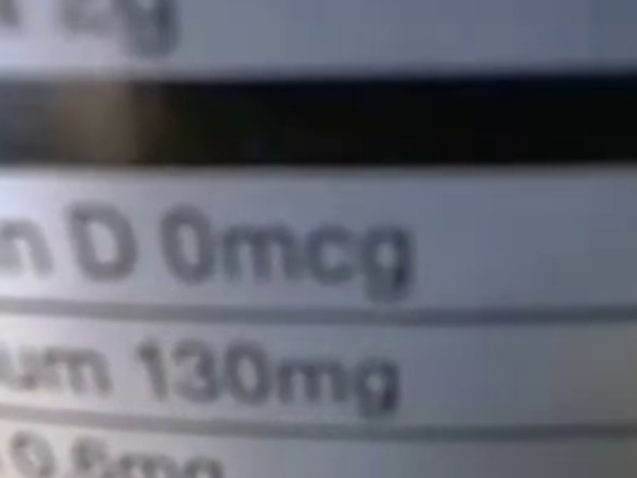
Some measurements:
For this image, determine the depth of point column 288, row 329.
2.9cm
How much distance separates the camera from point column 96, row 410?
3.1cm
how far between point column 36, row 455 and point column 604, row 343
2.4cm
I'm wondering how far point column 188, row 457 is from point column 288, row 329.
0.8cm
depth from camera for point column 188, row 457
3.2cm
